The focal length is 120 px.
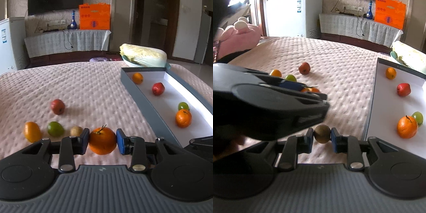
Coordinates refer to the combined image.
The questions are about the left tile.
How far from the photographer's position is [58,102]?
0.775ft

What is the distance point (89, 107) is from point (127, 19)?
2.10 m

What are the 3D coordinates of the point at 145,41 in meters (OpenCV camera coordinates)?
(1.155, -1.904, 3.106)

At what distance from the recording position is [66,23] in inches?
62.52

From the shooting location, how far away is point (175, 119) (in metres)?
0.23

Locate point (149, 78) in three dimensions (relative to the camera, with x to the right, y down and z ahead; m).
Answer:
(0.141, -0.091, 0.379)

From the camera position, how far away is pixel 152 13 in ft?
8.26

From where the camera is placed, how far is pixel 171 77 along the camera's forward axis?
361mm

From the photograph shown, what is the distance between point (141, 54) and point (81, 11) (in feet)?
4.52

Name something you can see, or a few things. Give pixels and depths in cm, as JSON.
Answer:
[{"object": "grey box", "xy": [143, 99], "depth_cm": 24.3}]

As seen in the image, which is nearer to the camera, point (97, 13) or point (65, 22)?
point (97, 13)

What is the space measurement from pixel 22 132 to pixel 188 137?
0.34 m

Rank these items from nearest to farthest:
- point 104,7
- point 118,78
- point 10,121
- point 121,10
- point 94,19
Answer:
point 10,121
point 118,78
point 104,7
point 94,19
point 121,10

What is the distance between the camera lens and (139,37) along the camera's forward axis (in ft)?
9.76

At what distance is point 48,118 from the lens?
0.23 m

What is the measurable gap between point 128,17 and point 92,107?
2.12 meters

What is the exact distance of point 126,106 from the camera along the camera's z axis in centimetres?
27.5

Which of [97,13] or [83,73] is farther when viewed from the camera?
[97,13]
